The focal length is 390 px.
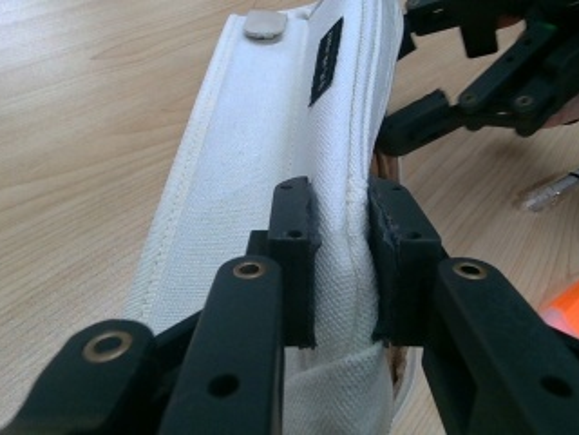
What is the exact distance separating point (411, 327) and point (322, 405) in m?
0.028

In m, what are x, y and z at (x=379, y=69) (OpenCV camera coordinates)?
(0.034, -0.056, 0.148)

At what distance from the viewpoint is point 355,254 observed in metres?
0.095

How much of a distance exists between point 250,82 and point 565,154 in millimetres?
240

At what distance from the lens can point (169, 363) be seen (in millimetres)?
68

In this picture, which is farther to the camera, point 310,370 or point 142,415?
point 310,370

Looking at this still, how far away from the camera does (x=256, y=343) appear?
2.33 inches

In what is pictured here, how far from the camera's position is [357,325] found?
0.090m

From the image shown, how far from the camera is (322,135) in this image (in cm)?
12.6

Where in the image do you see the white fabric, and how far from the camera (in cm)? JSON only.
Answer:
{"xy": [265, 154], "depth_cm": 20.1}

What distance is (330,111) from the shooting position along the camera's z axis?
0.131m

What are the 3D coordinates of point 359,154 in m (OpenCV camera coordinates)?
(0.021, -0.019, 0.116)

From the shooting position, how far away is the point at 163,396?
64 mm

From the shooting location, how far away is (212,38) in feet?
0.873

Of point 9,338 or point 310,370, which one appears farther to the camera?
point 9,338

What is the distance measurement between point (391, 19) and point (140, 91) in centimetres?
14.4

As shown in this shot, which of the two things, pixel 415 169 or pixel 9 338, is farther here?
pixel 415 169

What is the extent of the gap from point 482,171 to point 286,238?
0.217 metres
